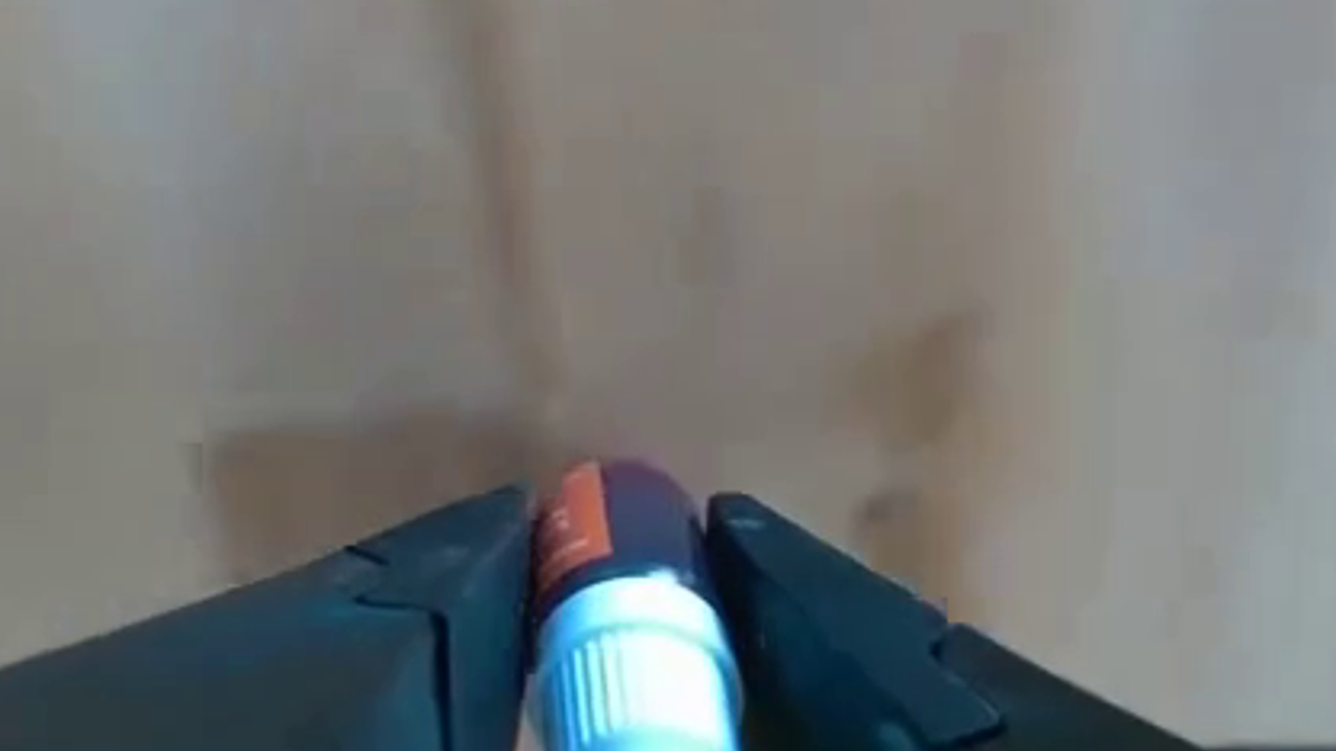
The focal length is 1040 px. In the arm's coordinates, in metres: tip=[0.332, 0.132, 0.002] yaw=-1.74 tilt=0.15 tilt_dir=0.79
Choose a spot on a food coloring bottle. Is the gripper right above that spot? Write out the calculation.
Food coloring bottle: pixel (615, 669)
Where the gripper would land: (631, 533)
Error right in the picture ≈ -0.001 m
Error up in the picture ≈ 0.003 m
Picture right, in the arm's axes = (cos(yaw), sin(yaw)) = (cos(-1.74), sin(-1.74)) = (-0.168, -0.986)
Picture up, in the arm's axes = (-sin(yaw), cos(yaw)) = (0.986, -0.168)
Move = error right × picture right + error up × picture up = -0.001 × (-0.168, -0.986) + 0.003 × (0.986, -0.168) = (0.003, 0.000) m
Goal = tip + move = (0.332, 0.132) + (0.003, 0.000) = (0.335, 0.132) m
Length of the move = √(0.003² + 0.000²) = 0.003 m
Lined up (within 0.02 m)? 0.003 < 0.02, so yes
